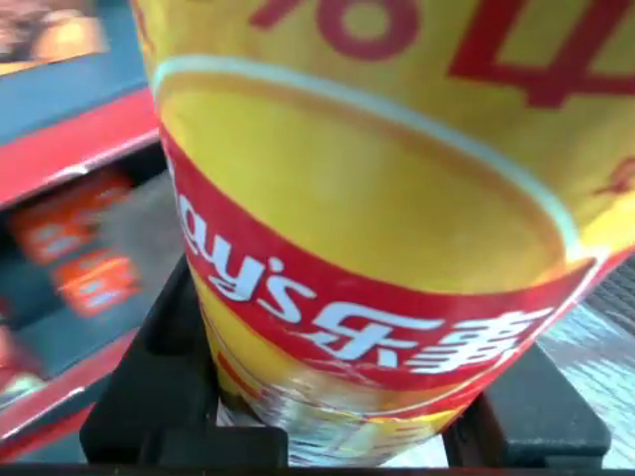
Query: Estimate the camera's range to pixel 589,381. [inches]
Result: Its depth is about 16 inches.
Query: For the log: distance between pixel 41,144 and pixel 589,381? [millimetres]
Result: I get 513 millimetres.
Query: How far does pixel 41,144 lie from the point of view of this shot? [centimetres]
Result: 32 centimetres, roughly.
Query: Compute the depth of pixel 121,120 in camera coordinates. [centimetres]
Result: It's 34 centimetres away.
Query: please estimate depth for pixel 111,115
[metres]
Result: I'd estimate 0.34 metres.
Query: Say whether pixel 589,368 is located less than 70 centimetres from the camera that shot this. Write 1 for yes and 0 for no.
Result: 1
